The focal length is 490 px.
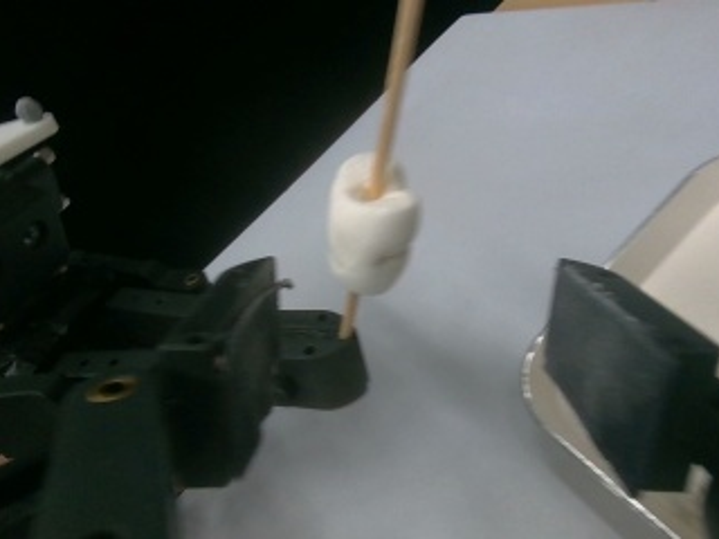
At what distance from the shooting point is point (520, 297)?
9.39 inches

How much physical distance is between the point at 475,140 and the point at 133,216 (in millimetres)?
874

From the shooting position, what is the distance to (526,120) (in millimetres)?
324

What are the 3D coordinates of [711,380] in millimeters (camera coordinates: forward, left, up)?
(67, -49, -16)

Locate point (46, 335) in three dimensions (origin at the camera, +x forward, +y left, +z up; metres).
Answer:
(0.145, 0.093, -0.020)

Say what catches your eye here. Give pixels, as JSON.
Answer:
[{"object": "white marshmallow", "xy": [374, 239]}]

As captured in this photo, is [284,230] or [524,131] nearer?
[524,131]

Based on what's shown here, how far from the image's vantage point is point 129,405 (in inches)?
2.41

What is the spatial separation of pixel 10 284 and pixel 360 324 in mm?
183

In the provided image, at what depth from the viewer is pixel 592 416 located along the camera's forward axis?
0.287ft

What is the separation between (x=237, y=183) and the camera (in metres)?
1.084

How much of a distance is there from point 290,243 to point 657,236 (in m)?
0.268

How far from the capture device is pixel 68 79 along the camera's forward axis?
885 millimetres

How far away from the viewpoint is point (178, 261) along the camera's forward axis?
1095 mm

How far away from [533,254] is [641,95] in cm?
12.1

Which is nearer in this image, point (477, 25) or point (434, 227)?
point (434, 227)

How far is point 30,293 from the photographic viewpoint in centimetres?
15.1

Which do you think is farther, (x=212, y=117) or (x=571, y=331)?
(x=212, y=117)
